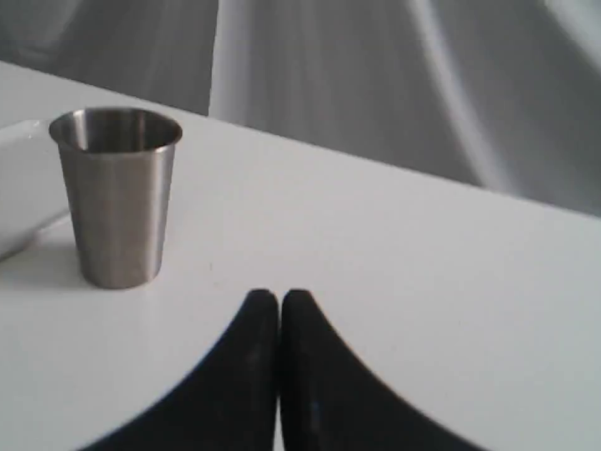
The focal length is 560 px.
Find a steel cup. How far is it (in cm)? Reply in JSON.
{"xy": [116, 200], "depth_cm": 37.8}
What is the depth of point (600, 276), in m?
0.544
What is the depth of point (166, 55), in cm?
142.9
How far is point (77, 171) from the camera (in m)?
0.366
